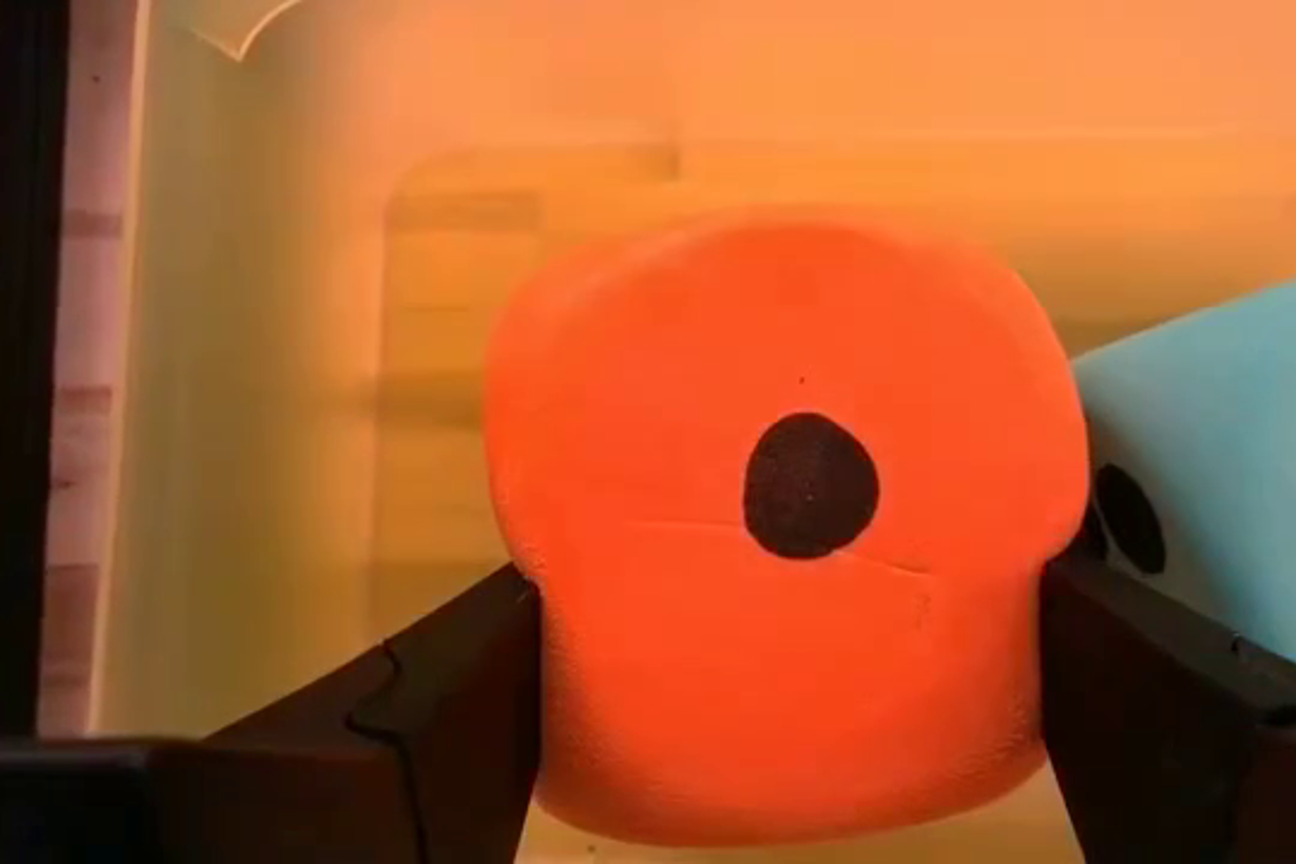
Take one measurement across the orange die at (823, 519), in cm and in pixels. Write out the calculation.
Real size ≈ 6.5 cm
Endpoints: (523, 568), (1087, 476)
Apparent size = √((1087 − 523)² + (568 − 476)²) = 571 px
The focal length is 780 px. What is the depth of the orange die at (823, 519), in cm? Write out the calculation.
Depth = focal length × real size ÷ apparent size = 780 × 6.5 ÷ 571 = 8.9 cm
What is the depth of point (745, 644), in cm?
8.6
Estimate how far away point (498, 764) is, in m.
0.08
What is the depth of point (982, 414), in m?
0.09
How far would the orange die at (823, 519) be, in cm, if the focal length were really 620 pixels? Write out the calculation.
Depth = focal length × real size ÷ apparent size = 620 × 6.5 ÷ 571 = 7.1 cm
